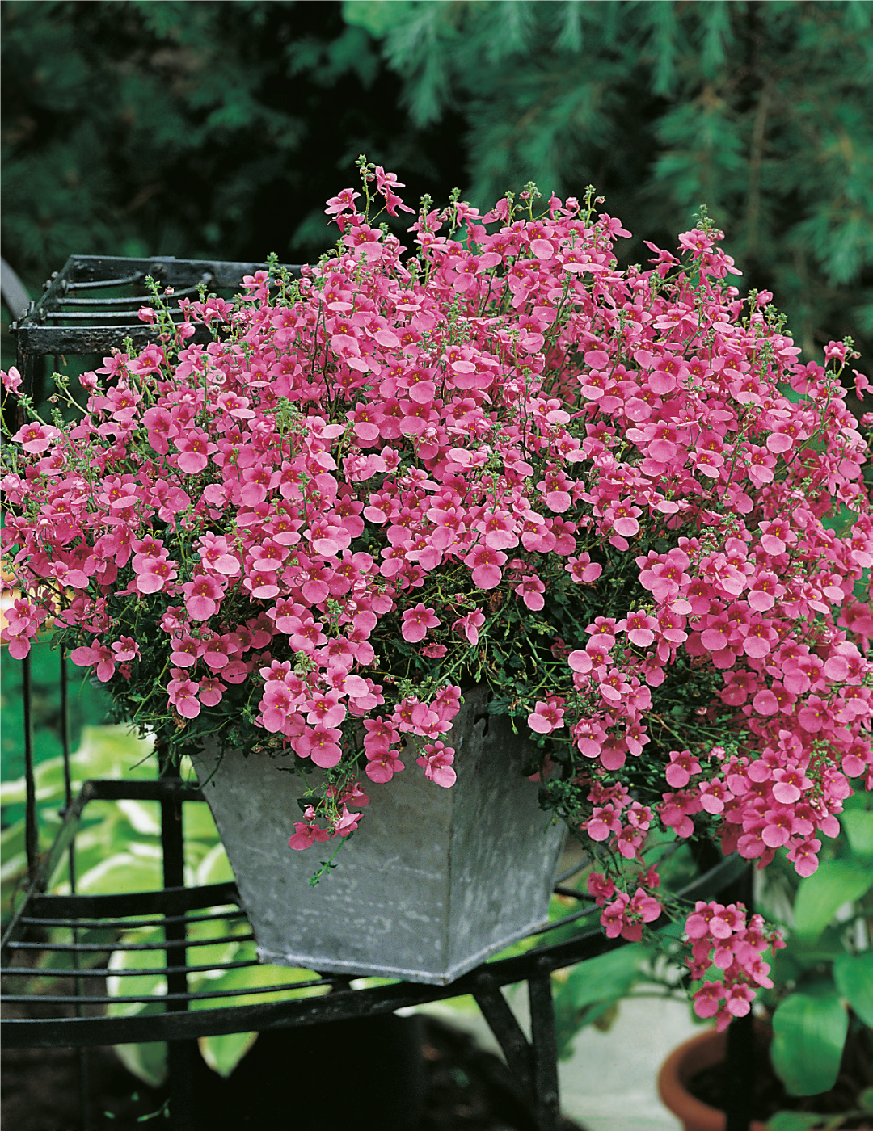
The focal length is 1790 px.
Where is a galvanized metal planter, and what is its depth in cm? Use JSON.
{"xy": [396, 862], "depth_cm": 98.5}
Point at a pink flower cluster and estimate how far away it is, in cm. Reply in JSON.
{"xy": [727, 958], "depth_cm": 96.3}
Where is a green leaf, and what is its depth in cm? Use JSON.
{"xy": [596, 990], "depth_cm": 151.5}
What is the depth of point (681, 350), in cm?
98.3
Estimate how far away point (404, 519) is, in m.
0.927
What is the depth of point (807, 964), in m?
1.495
